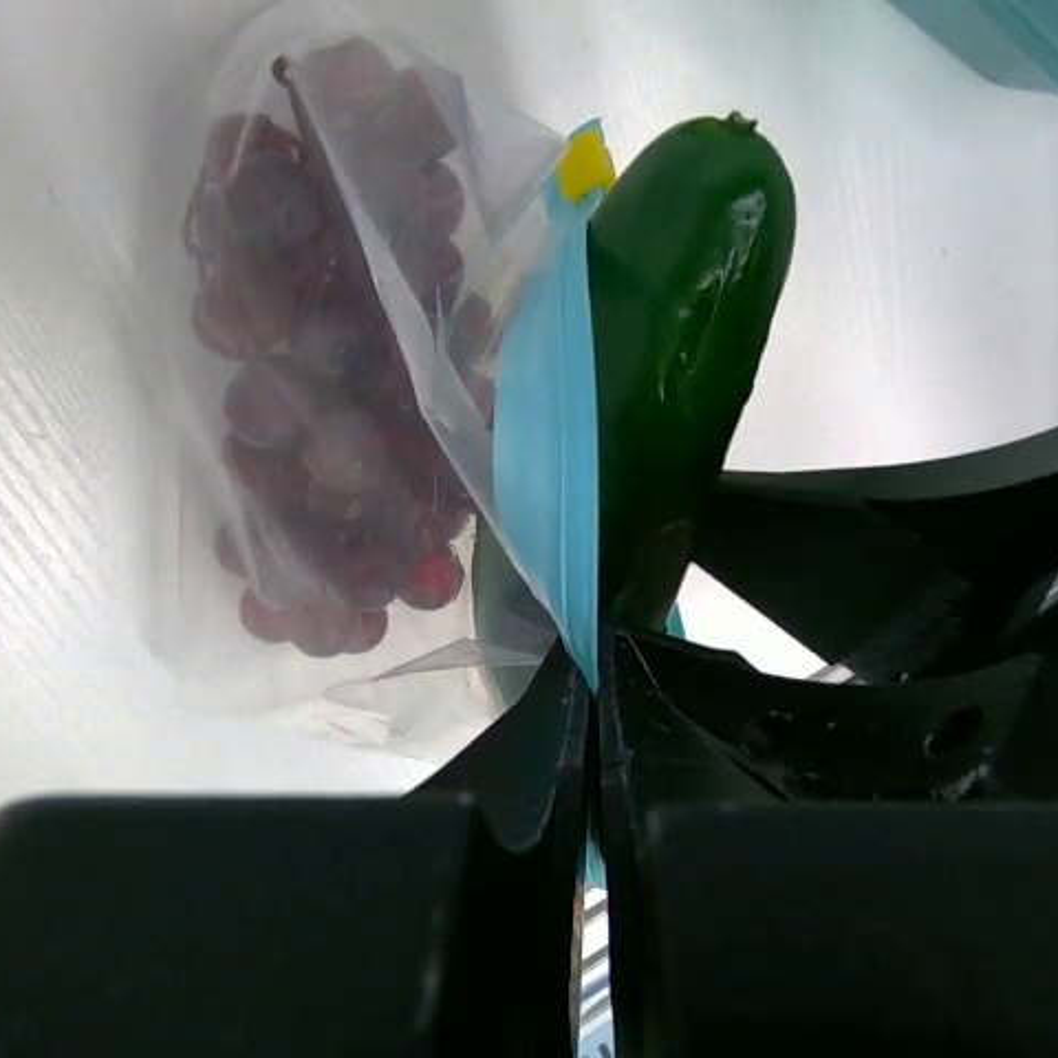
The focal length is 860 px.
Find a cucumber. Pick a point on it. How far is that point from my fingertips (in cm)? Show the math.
Where the fingertips would meet: at (600, 648), depth ≈ 14.9 cm
Cucumber: at (693, 225), depth ≈ 12.5 cm
Ahead = object depth − fingertip depth = 12.5 − 14.9 = -2.4 cm
Right of the fingertips ≈ 1.4 cm
Down from the fingertips ≈ -6.5 cm
Straight-line distance = √(ahead² + right² + down²) = √((-2.4)² + 1.4² + (-6.5)²) = 7.1 cm
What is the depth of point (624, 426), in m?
0.135
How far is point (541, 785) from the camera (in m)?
0.081
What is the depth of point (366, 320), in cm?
25.4
